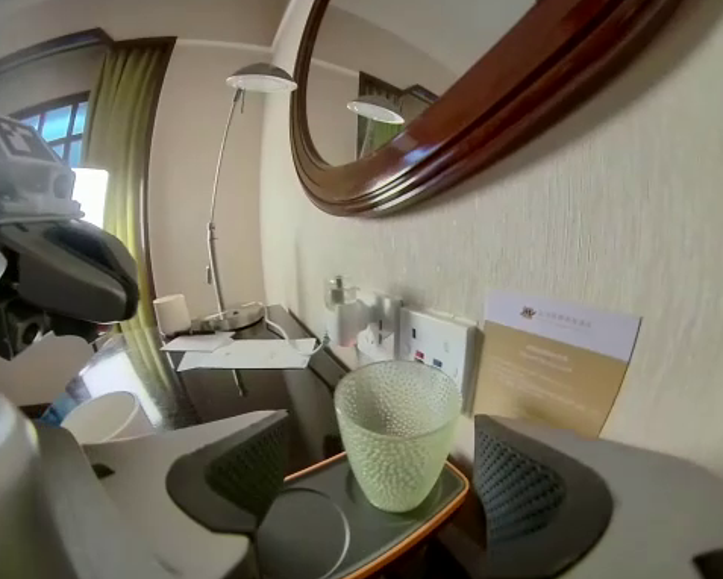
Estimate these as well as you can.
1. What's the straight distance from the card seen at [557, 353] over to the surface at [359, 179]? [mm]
Close to 247 mm.
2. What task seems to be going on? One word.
Grasping
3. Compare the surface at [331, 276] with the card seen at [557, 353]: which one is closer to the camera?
The card seen at [557, 353] is closest.
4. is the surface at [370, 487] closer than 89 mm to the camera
no
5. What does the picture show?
A gripper's two dark, textured fingers are on either side of a pale green bumpy cup on a tray, with a desk lamp, papers and a wooden-framed mirror nearby.
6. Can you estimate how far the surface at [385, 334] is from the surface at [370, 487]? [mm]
About 166 mm apart.
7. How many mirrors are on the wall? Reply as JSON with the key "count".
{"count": 1}
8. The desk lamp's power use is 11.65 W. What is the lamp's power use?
The lamp's power use is 11.65 W.
